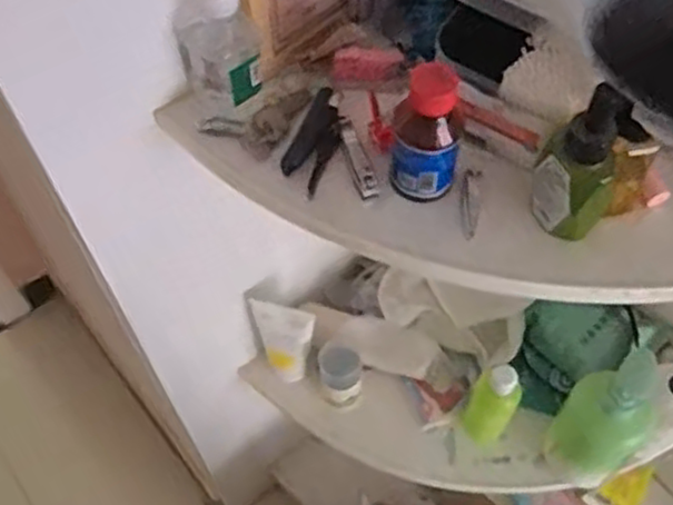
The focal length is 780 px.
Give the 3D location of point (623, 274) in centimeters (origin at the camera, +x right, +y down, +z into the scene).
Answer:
(18.4, 1.4, 50.3)

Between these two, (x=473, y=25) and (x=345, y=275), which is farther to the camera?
(x=345, y=275)

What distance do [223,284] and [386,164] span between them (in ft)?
1.569

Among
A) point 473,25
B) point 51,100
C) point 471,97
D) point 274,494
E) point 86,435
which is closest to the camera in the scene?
point 471,97

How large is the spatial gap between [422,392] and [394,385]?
3.5cm

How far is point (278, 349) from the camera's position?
90.7cm

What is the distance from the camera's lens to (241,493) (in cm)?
142.5

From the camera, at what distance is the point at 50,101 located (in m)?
0.758

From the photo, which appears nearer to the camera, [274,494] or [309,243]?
[309,243]

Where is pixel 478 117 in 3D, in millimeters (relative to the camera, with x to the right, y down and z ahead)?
(95, -90, 523)

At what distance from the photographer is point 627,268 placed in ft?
1.658

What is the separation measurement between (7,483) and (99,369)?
0.914 feet

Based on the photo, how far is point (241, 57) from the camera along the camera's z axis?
53.3 centimetres

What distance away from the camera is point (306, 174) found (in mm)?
549

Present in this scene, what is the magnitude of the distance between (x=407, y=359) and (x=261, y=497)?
63.0 cm

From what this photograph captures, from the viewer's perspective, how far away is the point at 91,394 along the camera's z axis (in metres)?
1.610

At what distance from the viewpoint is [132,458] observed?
152.6 cm

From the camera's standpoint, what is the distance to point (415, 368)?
3.044 ft

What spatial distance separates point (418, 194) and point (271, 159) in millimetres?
113

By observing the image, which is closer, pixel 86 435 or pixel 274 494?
pixel 274 494

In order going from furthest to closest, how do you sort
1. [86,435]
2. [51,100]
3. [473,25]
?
1. [86,435]
2. [51,100]
3. [473,25]

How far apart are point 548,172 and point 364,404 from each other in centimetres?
53.1

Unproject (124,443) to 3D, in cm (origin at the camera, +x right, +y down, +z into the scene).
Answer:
(-42.0, 37.7, 154.7)
